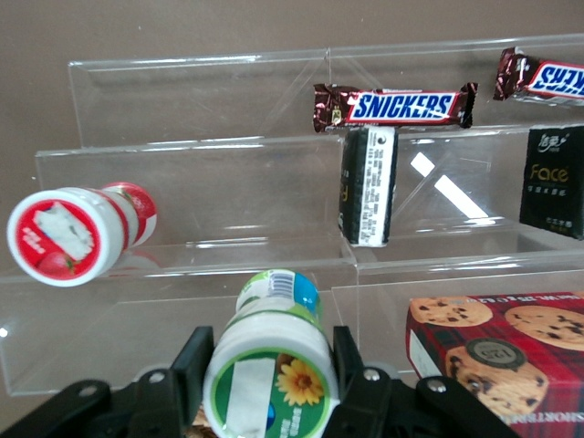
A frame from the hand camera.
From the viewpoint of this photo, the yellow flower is 132 mm away.
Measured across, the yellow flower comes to 14 mm.
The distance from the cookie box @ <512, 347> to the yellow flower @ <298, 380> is 108 mm.
